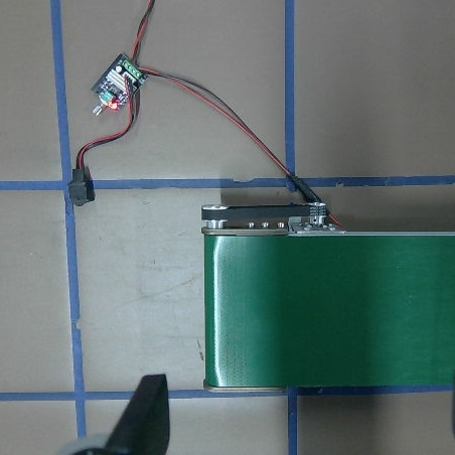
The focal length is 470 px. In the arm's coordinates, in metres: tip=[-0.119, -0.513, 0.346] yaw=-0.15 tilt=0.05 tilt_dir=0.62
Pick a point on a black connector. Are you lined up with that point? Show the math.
Black connector: pixel (81, 185)
Spot straight below the gripper: (275, 253)
Gap right in the picture ≈ -0.197 m
Gap up in the picture ≈ 0.067 m
Picture right, in the arm's axes = (cos(yaw), sin(yaw)) = (cos(-0.15), sin(-0.15)) = (0.989, -0.149)
Picture up, in the arm's axes = (-sin(yaw), cos(yaw)) = (0.149, 0.989)
Move = gap right * picture right + gap up * picture up = -0.197 * (0.989, -0.149) + 0.067 * (0.149, 0.989) = (-0.185, 0.096) m
Target = tip + move = (-0.119, -0.513) + (-0.185, 0.096) = (-0.304, -0.417) m
Length of the move = sqrt((-0.185)^2 + 0.096^2) = 0.208 m
Lined up (within 0.02 m)? 0.208 >= 0.02, so no
